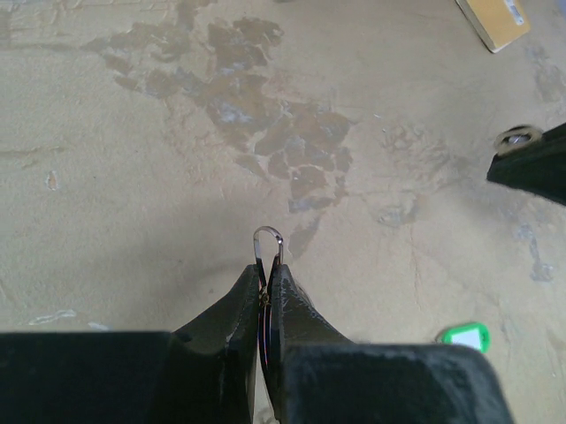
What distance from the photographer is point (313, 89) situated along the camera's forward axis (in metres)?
0.25

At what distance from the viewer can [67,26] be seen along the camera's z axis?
18.7cm

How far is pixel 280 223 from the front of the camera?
21.1 centimetres

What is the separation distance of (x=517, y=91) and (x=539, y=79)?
0.199ft

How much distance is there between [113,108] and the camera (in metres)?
0.19

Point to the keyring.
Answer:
(268, 242)

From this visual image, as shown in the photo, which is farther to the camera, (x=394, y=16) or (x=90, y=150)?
(x=394, y=16)

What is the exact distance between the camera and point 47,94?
0.17 meters

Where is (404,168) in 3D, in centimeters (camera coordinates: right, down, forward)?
(9.2, -3.7, 27.0)

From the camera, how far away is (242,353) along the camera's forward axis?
0.06m

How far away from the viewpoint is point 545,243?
12.85 inches

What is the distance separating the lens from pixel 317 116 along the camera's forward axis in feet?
0.81

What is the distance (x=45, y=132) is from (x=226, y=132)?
0.09 meters

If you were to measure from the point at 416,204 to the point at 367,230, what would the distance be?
2.18 inches

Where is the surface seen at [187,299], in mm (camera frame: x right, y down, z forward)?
(-51, 44, 176)

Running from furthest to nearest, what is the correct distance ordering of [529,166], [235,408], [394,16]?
1. [394,16]
2. [529,166]
3. [235,408]

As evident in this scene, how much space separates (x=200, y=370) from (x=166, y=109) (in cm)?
18.6

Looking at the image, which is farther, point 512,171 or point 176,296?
point 512,171
